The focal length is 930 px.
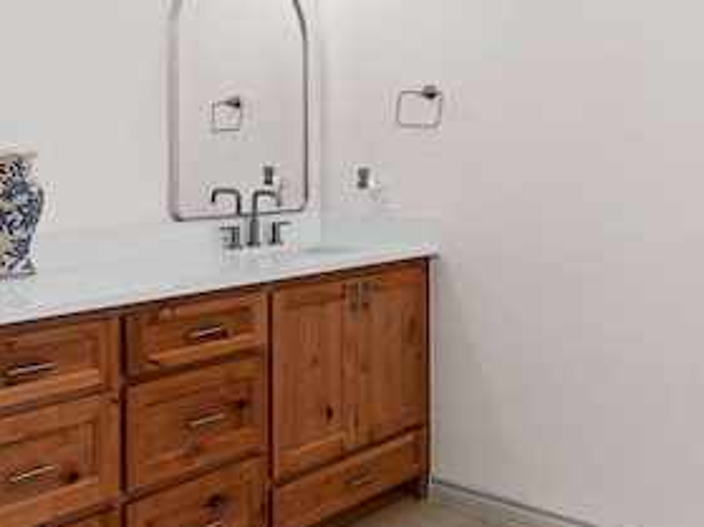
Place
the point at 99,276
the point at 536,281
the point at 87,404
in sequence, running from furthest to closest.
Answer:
the point at 536,281 > the point at 99,276 > the point at 87,404

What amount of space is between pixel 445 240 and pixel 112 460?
4.90 feet

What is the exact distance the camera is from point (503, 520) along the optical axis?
318 centimetres

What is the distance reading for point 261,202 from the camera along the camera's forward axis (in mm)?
3370

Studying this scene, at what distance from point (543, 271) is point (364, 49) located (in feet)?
3.54

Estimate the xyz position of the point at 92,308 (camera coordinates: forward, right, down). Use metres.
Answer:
(2.14, -0.60, 0.10)

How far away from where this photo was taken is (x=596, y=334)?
2926 mm

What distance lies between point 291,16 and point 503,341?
1.42m

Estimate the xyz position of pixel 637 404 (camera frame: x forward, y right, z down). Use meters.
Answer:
(2.86, 0.86, 0.42)

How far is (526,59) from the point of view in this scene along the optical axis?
3.01m

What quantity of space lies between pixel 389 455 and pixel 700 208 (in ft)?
4.18

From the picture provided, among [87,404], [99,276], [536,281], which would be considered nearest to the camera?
[87,404]

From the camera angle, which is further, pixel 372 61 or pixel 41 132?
pixel 372 61

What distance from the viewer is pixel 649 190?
2.78m

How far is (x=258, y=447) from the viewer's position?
2.63 metres

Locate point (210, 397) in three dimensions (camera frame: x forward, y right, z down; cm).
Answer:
(247, -38, 35)

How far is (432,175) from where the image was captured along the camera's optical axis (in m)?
3.28

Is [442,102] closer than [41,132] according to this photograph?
No

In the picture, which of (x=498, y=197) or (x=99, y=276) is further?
(x=498, y=197)

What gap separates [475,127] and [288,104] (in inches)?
28.4

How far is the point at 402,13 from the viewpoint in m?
3.31

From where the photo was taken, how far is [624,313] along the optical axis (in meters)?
2.86

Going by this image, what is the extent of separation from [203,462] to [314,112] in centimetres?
156
